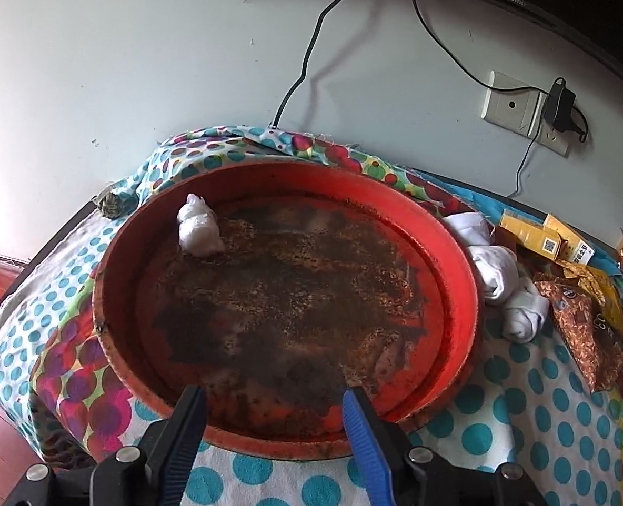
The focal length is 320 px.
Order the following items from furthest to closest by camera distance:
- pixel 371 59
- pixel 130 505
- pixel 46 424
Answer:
pixel 371 59 > pixel 46 424 > pixel 130 505

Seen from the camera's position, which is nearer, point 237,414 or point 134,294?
point 237,414

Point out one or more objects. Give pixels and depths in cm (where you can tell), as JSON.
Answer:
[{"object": "round red tray", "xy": [464, 267], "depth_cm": 27.3}, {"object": "brown snack bag", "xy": [585, 332]}, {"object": "wall socket", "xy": [522, 110]}]

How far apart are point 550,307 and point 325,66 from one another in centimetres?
43.2

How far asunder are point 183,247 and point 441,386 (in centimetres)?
24.1

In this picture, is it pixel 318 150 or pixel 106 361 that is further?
pixel 318 150

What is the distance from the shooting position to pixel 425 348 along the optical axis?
241 millimetres

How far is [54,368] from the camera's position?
0.186 metres

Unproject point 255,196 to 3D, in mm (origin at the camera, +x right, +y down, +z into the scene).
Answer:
(-66, -68, 382)

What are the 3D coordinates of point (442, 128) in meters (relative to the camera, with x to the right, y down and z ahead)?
(0.210, -0.204, 0.459)

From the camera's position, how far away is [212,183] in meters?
0.352

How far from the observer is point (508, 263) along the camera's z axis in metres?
0.266

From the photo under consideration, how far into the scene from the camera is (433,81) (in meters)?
0.417

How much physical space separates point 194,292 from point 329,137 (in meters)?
0.360

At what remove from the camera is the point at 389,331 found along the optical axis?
0.251 meters

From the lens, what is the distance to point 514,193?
48.7cm

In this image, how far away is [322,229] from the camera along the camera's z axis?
346mm

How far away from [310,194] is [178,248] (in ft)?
0.567
